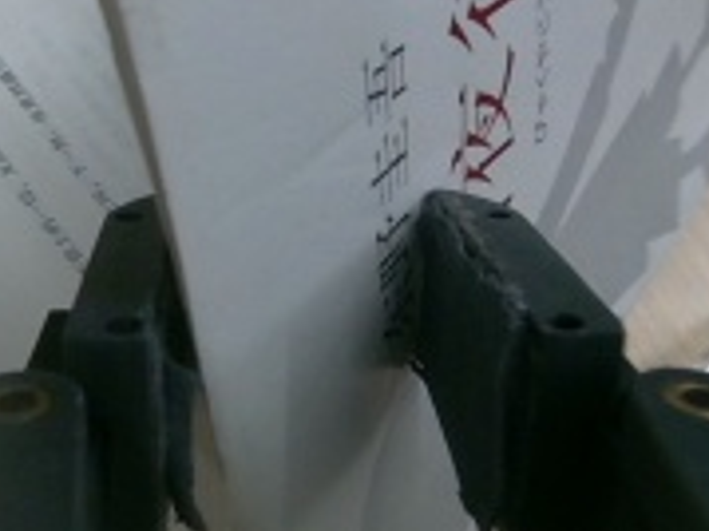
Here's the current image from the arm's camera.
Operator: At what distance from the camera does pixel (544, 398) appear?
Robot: 0.078 m
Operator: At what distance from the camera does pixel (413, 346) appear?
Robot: 0.123 m
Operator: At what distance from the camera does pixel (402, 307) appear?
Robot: 0.115 m
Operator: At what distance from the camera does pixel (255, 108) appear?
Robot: 0.078 m
